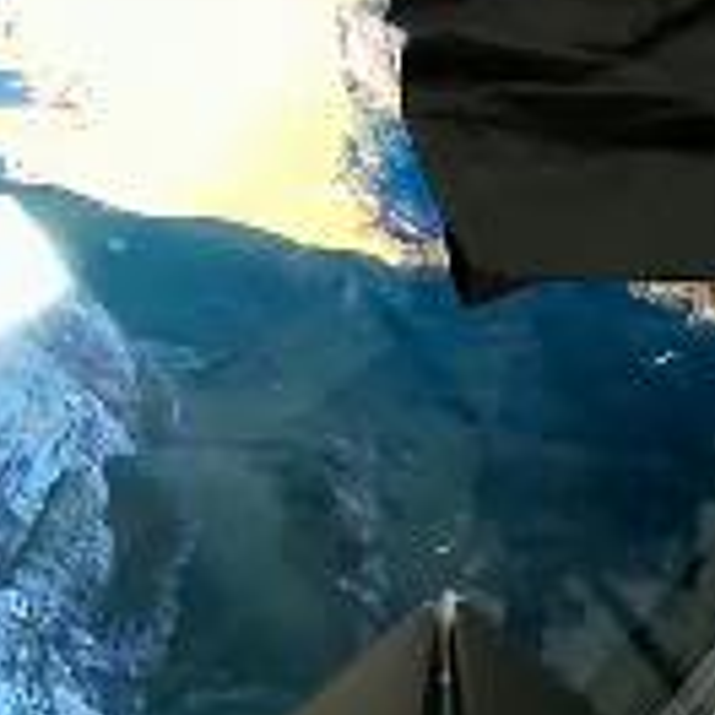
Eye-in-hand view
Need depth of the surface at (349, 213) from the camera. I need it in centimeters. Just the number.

68.6

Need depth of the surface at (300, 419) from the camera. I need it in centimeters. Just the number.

62.1

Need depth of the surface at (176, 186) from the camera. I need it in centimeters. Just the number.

64.8

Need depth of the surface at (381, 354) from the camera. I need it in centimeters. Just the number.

65.8

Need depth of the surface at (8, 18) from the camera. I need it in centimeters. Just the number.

64.9

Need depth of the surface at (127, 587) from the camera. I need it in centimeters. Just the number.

54.8

